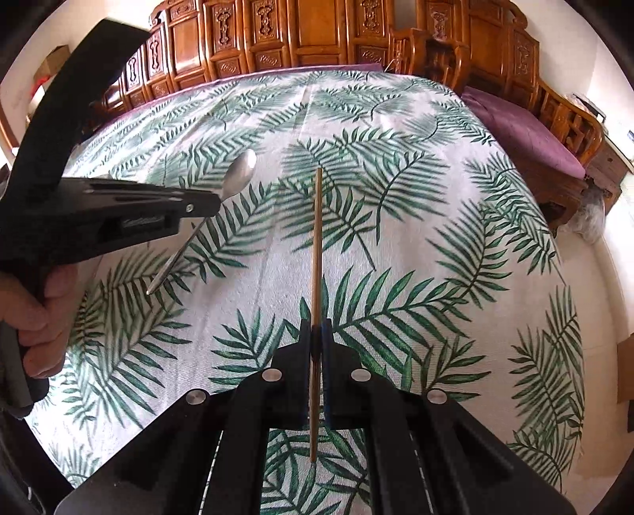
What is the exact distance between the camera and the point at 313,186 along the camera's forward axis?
215 mm

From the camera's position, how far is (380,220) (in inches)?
7.47

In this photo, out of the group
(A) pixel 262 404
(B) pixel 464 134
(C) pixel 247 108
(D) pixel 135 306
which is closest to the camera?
(A) pixel 262 404

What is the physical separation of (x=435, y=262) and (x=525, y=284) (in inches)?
3.59

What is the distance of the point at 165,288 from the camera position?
0.561ft

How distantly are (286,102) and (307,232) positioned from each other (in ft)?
0.938

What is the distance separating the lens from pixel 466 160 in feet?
0.762

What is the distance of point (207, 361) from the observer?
0.141 meters

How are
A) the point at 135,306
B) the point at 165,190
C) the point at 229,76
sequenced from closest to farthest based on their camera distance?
1. the point at 165,190
2. the point at 135,306
3. the point at 229,76

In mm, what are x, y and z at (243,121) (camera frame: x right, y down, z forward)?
(-107, -217, 307)

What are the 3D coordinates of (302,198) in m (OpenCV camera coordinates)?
(-0.011, -0.060, 0.208)

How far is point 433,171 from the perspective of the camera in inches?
8.66

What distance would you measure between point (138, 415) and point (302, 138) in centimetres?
31.9

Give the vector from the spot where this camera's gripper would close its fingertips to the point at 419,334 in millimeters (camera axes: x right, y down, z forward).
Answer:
(65, 6, 12)

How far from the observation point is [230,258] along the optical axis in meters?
0.181

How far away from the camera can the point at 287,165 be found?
23.5 centimetres

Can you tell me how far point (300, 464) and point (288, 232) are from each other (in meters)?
0.163

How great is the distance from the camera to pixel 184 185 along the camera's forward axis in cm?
23.7

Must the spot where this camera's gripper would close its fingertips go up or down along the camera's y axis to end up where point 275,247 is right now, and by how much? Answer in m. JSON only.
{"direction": "up", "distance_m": 0.051}

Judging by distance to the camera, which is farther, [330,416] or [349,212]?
[349,212]

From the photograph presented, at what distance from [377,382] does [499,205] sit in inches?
9.11

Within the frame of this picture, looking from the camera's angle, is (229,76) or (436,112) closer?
(436,112)

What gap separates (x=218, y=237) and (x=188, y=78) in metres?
1.376

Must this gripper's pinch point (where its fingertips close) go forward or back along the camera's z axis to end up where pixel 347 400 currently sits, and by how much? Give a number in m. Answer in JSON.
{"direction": "back", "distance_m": 0.057}

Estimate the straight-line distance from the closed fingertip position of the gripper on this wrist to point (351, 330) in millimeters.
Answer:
28

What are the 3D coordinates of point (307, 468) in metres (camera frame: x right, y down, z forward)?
(-0.005, 0.114, 0.104)
